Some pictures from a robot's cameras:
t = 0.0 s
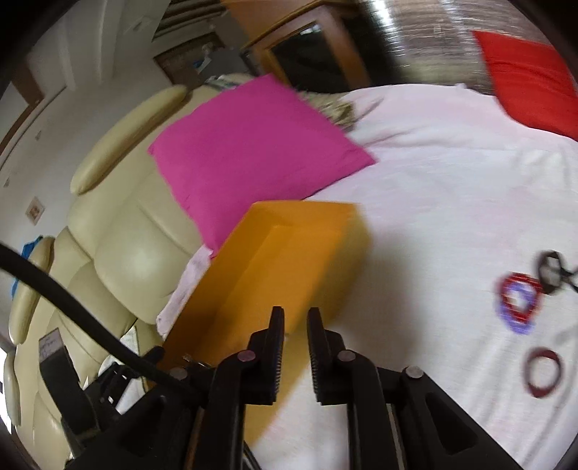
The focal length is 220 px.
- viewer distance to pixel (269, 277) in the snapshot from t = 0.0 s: 32 centimeters
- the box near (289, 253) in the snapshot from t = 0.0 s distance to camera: 33 centimeters
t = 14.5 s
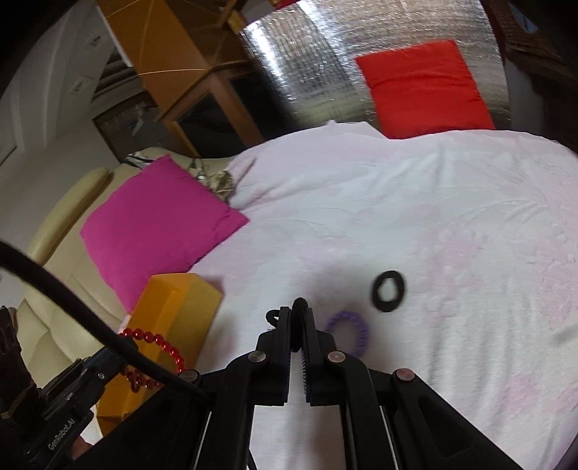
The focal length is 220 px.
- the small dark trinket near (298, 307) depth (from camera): 12 centimeters
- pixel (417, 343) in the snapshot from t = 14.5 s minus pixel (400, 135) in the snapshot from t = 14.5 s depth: -36 centimeters
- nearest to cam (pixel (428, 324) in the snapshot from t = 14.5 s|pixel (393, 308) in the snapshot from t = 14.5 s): Pixel (428, 324) in the snapshot from t = 14.5 s
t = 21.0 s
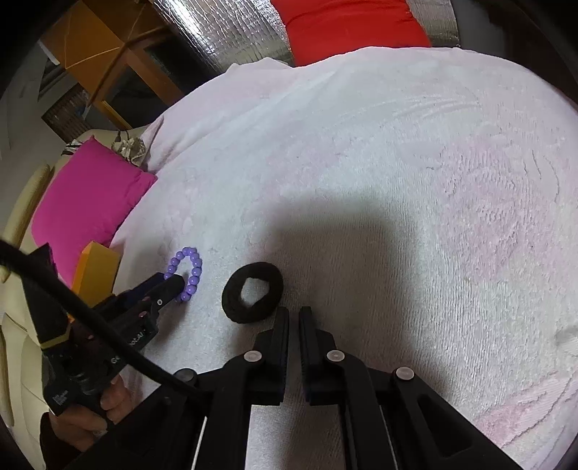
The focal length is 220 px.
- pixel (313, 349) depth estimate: 8 centimeters
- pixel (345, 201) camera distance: 15 centimeters
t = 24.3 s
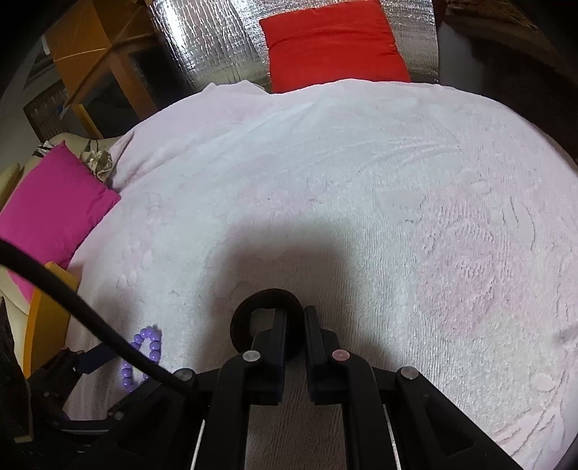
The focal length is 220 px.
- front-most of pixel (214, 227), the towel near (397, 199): The towel near (397, 199)
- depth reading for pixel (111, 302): 19 centimeters
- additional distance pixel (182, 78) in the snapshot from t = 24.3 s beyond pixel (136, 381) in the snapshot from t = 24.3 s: 49 centimeters
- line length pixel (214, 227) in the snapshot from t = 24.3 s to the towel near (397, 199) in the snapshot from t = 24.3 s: 16 centimeters
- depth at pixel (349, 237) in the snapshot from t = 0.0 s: 22 centimeters
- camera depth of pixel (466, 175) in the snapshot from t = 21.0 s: 11 centimeters
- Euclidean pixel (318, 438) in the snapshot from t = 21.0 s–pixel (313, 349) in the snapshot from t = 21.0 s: 6 centimeters
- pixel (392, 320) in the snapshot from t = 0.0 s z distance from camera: 20 centimeters
